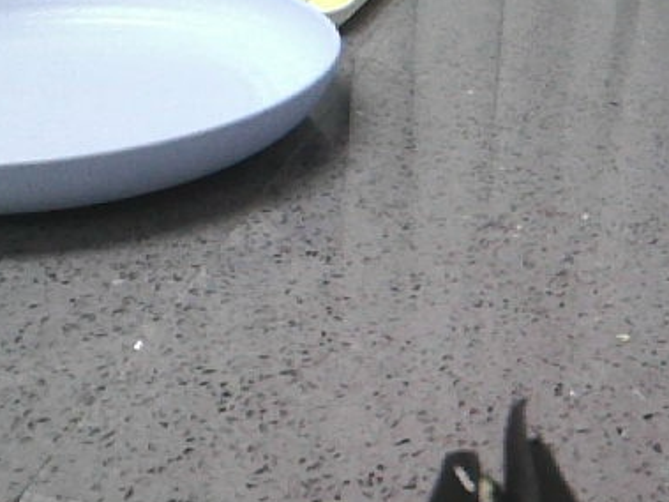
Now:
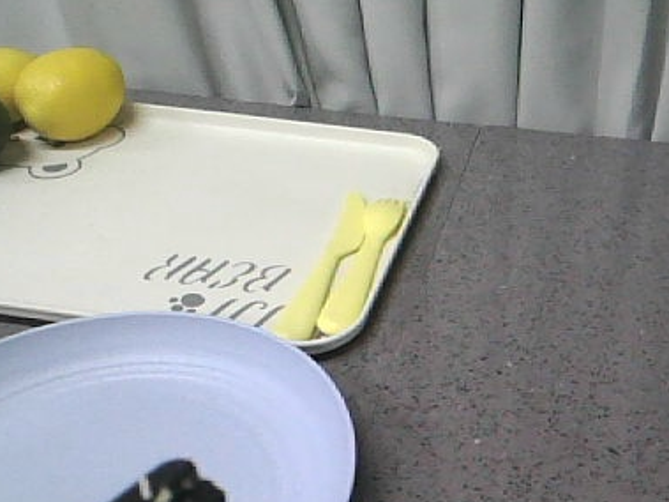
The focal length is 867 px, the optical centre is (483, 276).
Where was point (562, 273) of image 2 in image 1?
[558, 9]
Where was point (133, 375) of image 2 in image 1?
[101, 26]
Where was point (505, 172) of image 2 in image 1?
out of view
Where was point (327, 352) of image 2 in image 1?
hidden
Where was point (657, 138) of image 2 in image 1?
out of view
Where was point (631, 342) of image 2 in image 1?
[631, 47]
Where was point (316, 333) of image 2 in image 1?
hidden
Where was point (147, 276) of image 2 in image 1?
out of view
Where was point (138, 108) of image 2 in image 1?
out of view
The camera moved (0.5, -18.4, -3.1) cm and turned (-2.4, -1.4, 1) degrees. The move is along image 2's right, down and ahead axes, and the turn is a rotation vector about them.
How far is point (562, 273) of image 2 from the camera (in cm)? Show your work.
Same point in image 1: (558, 9)
Lens distortion: small
With the camera's turn undone = (558, 9) rotated by (2.4, 1.4, -1) degrees = (576, -33)
Disparity in y = -33 - 273 = -306 px
Pixels from centre = -33 - 276 = -309 px
Depth = (focal length · move down - pixels from centre · move ahead) / disparity = (867 · (-18.4) - (-309) · (-3.1)) / (-306) = (-15952.8 - 957.9) / (-306) = -16910.7 / (-306) = 55.3 cm
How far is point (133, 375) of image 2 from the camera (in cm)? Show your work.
Same point in image 1: (101, 26)
Lens distortion: small
With the camera's turn undone = (101, 26) rotated by (2.4, 1.4, -1) degrees = (117, -4)
Disparity in y = -4 - 375 = -379 px
Pixels from centre = -4 - 276 = -280 px
Depth = (focal length · move down - pixels from centre · move ahead) / disparity = (867 · (-18.4) - (-280) · (-3.1)) / (-379) = (-15952.8 - 868) / (-379) = -16820.8 / (-379) = 44.4 cm
